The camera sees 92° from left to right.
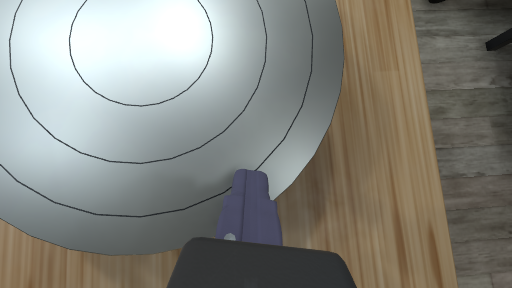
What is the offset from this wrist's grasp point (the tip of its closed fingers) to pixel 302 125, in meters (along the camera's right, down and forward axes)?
(0.037, -0.038, 0.011)

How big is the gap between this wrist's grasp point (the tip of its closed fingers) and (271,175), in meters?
0.016

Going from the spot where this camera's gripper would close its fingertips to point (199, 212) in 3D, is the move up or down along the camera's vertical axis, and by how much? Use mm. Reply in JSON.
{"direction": "down", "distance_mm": 21}

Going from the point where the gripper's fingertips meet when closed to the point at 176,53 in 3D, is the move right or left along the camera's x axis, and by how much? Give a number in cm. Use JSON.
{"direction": "left", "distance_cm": 5.4}

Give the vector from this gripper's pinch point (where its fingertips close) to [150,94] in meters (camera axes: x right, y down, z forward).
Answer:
(-0.070, -0.060, 0.008)

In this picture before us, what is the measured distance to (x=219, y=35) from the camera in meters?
0.184

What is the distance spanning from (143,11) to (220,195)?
0.146 meters

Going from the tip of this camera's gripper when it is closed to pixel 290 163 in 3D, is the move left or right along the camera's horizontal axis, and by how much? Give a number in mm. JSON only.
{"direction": "right", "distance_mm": 28}

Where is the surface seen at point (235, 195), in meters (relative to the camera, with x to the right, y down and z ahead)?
(-0.011, 0.026, 0.127)

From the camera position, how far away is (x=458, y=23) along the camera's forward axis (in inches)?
53.61

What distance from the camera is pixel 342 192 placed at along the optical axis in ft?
0.950

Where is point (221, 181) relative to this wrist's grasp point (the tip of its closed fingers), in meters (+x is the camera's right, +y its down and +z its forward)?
(-0.019, 0.001, 0.002)

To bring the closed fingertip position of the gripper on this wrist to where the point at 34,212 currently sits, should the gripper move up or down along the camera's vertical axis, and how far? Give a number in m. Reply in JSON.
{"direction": "down", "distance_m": 0.019}

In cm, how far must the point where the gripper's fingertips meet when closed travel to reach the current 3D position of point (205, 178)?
3.0

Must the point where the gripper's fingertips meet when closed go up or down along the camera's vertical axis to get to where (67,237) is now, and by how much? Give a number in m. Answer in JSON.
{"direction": "down", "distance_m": 0.035}

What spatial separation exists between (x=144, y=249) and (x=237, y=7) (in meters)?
0.183

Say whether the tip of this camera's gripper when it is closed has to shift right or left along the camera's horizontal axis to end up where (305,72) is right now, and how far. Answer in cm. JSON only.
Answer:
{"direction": "right", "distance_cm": 4.1}

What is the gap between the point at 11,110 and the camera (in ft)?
0.549

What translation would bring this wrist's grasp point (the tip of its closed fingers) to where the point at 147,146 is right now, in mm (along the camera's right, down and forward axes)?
(-70, -23, 3)

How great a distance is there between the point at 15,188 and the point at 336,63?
23.5cm
